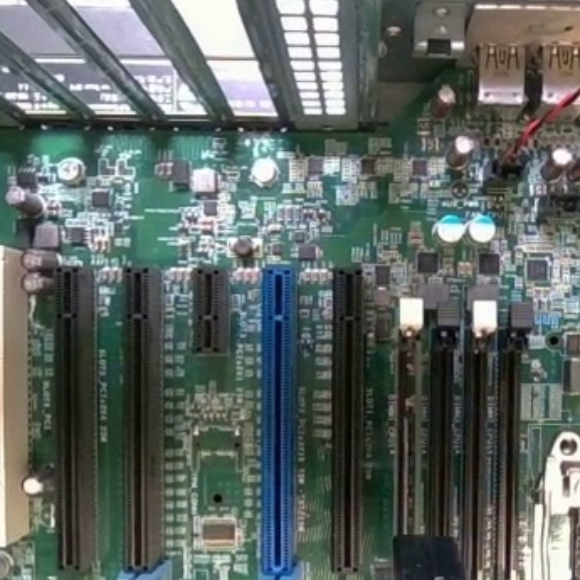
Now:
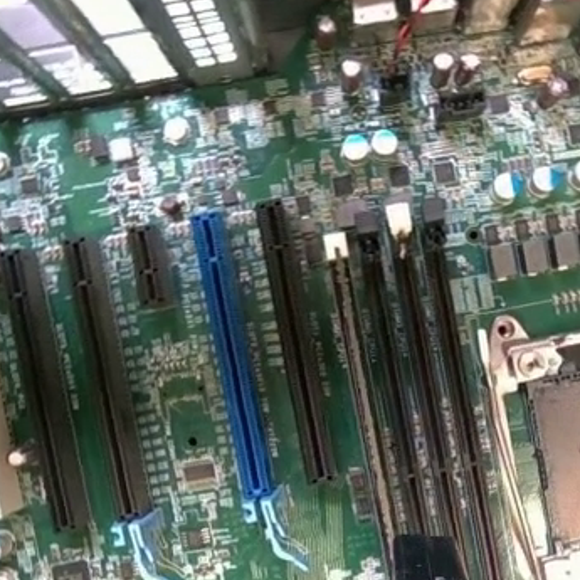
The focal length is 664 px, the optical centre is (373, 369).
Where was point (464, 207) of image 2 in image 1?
[550, 310]
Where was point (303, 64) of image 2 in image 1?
[411, 127]
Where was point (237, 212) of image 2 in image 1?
[312, 269]
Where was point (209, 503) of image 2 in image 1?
[222, 566]
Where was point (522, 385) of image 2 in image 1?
[573, 510]
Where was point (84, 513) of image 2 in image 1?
[91, 553]
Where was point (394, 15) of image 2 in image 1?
[521, 99]
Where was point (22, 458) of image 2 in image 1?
[39, 486]
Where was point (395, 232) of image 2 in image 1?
[477, 329]
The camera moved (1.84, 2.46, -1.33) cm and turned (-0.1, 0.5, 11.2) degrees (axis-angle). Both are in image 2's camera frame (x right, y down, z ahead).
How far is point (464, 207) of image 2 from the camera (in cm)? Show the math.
Match in image 1: (550, 310)
Lens distortion: small
Without the rotation = (550, 310) rotated by (0.1, -0.5, -11.2) degrees = (529, 276)
Parallax in y = 276 - 207 = 69 px
Pixels from centre = 276 - 369 = -93 px
Depth = (focal length * move down - pixels from centre * move ahead) / parallax = (664 * 2.46 - (-93) * (-1.33)) / 69 = (1633.44 - 123.69) / 69 = 1509.75 / 69 = 21.9 cm
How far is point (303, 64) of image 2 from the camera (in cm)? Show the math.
Match in image 1: (411, 127)
Lens distortion: small
Without the rotation = (411, 127) rotated by (0.1, -0.5, -11.2) degrees = (357, 124)
Parallax in y = 124 - 64 = 60 px
Pixels from centre = 124 - 369 = -245 px
Depth = (focal length * move down - pixels from centre * move ahead) / parallax = (664 * 2.46 - (-245) * (-1.33)) / 60 = (1633.44 - 325.85) / 60 = 1307.59 / 60 = 21.8 cm
